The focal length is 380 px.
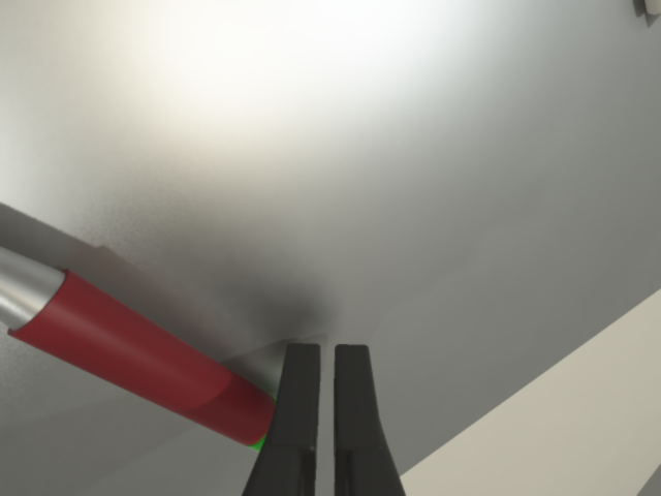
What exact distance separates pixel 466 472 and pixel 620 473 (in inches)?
10.31

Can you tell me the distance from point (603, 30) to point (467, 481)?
0.742 ft

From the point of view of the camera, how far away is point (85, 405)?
0.097 m

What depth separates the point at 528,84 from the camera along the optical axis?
0.114 meters

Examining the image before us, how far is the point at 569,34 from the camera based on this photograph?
113 mm

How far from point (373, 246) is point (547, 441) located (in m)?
0.223

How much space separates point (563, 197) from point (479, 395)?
0.099 metres

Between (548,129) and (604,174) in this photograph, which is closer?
(548,129)

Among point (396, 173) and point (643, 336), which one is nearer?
point (396, 173)

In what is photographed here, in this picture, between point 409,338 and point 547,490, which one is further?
point 547,490

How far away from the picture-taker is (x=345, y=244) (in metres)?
0.111

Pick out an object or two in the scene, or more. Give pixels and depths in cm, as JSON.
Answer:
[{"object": "marker", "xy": [127, 349], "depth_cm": 8.0}]

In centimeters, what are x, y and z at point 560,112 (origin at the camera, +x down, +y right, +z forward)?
(-4.5, 7.6, 12.5)

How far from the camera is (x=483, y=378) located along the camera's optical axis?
0.578 feet

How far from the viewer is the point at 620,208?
165mm

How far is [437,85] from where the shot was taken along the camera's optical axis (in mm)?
101

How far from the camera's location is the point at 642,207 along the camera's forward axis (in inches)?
6.78

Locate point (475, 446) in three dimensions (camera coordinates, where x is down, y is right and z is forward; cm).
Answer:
(10.8, 7.9, 20.4)
